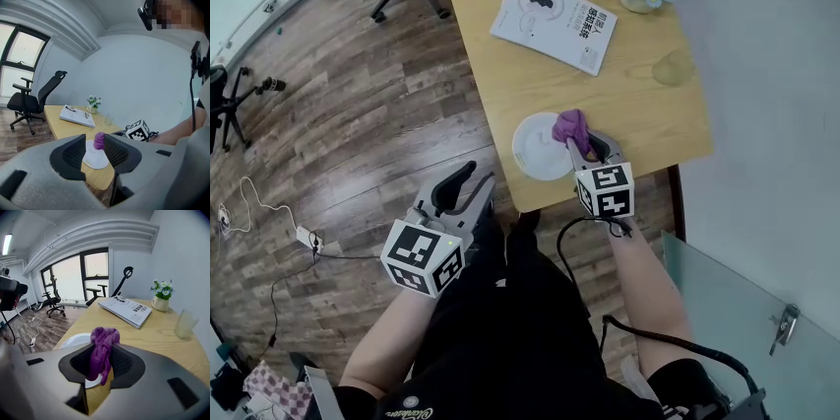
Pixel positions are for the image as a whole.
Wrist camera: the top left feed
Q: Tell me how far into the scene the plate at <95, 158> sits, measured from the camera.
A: About 22.8cm.
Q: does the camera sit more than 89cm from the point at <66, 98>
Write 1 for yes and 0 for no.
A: 1
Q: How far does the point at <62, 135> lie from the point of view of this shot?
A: 24.9cm from the camera.
